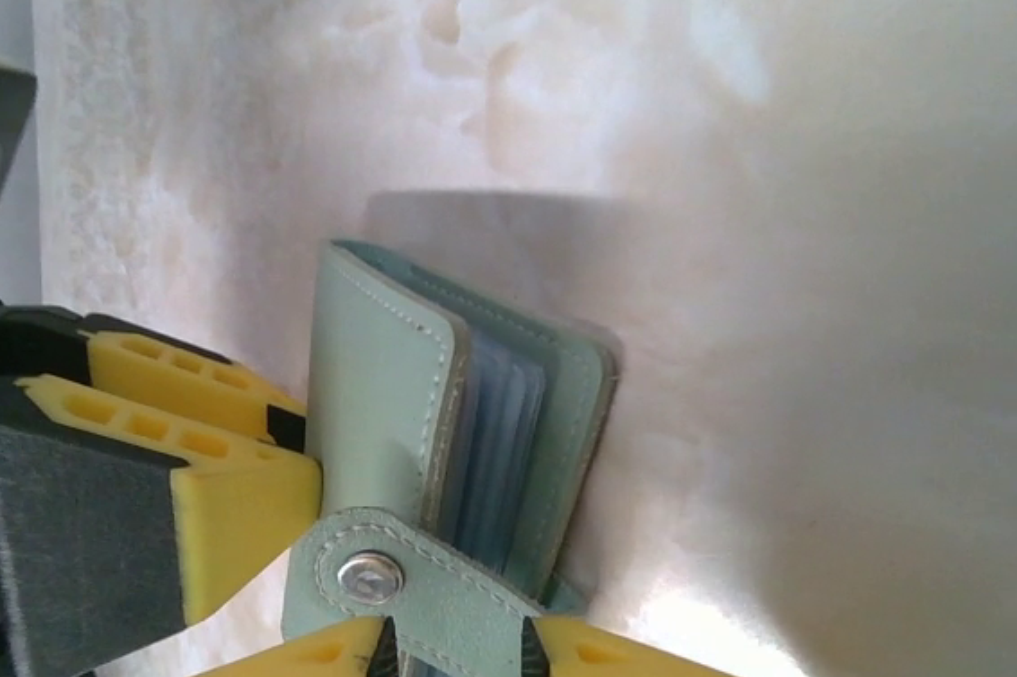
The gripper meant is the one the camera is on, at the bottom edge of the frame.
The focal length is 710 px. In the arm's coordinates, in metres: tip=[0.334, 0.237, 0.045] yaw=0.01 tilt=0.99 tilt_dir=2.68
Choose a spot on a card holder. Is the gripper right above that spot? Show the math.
Card holder: pixel (394, 324)
Where the gripper would land: (632, 596)
Offset right in the image ≈ -0.029 m
Offset up in the image ≈ 0.044 m
Image right, in the arm's axes = (cos(yaw), sin(yaw)) = (cos(0.01), sin(0.01)) = (1.000, 0.010)
Image up, in the arm's axes = (-sin(yaw), cos(yaw)) = (-0.010, 1.000)
Move = offset right · image right + offset up · image up = -0.029 · (1.000, 0.010) + 0.044 · (-0.010, 1.000) = (-0.029, 0.044) m
New position = tip + move = (0.334, 0.237) + (-0.029, 0.044) = (0.305, 0.281) m
Length of the move = √((-0.029)² + 0.044²) = 0.053 m
Lined up (within 0.02 m)? 0.053 ≥ 0.02, so no
